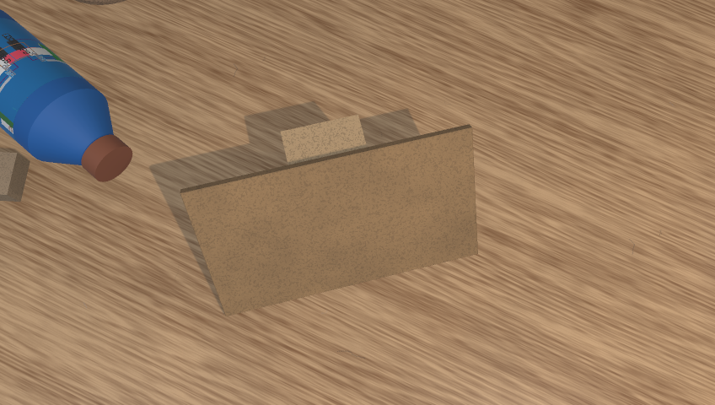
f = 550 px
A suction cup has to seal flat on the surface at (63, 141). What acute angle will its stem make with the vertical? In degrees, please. 43
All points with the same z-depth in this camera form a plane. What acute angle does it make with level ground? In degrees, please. 16
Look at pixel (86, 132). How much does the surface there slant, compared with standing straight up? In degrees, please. 55
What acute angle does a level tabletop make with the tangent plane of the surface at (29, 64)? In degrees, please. 24
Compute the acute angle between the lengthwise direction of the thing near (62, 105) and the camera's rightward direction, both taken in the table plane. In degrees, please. 40
